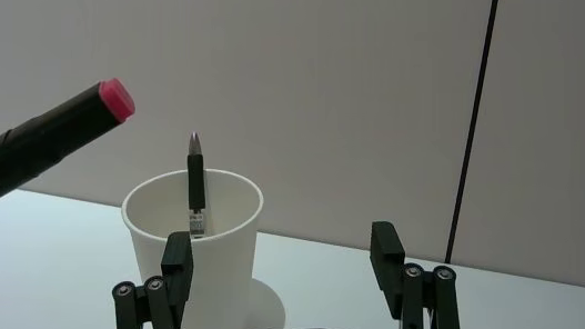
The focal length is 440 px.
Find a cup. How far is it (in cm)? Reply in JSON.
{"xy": [154, 211], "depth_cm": 30.7}
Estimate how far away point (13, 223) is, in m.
0.446
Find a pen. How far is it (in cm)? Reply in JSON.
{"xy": [197, 172], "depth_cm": 31.5}
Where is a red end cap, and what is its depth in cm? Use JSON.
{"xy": [114, 96], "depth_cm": 13.9}
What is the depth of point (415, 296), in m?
0.135
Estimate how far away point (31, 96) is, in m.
0.466
